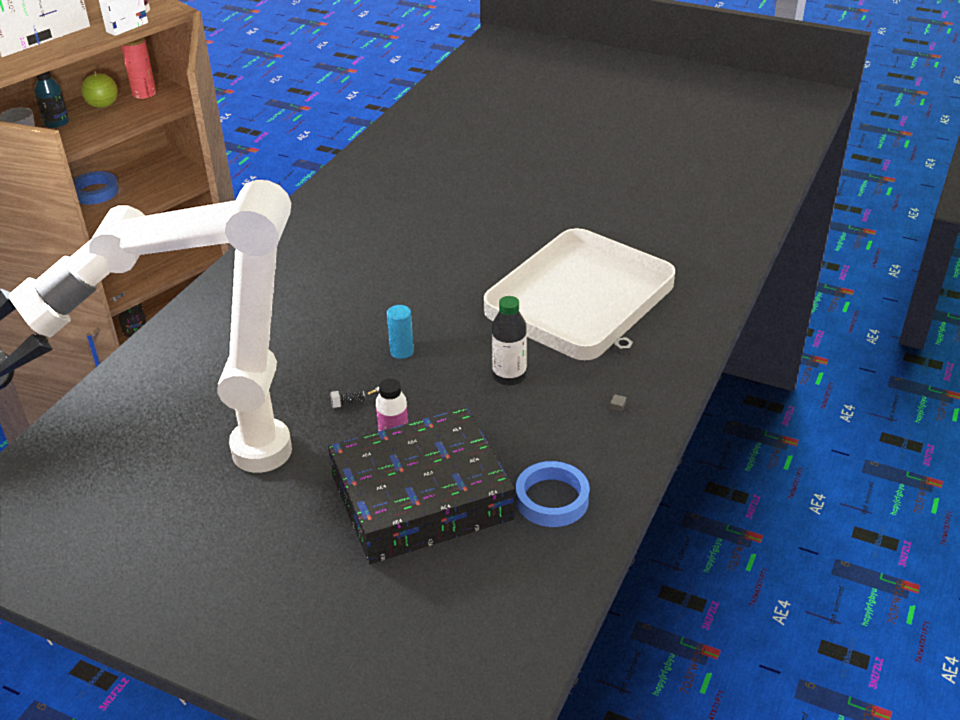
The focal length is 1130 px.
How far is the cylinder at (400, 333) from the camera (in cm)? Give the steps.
Actual size: about 8.5 cm
Endpoints: (398, 305), (402, 358)
Apparent size = sqrt((402 - 398)^2 + (358 - 305)^2) = 53 px
Depth = focal length * actual size / apparent size = 1130 * 8.5 / 53 = 181.2 cm
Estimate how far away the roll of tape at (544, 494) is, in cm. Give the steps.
Actual size: about 9.6 cm
Endpoints: (516, 494), (588, 494)
Apparent size = 588 - 516 = 72 px
Depth = focal length * actual size / apparent size = 1130 * 9.6 / 72 = 150.7 cm
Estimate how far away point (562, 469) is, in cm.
154.2
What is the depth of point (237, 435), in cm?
158.7
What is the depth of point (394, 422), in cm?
159.1
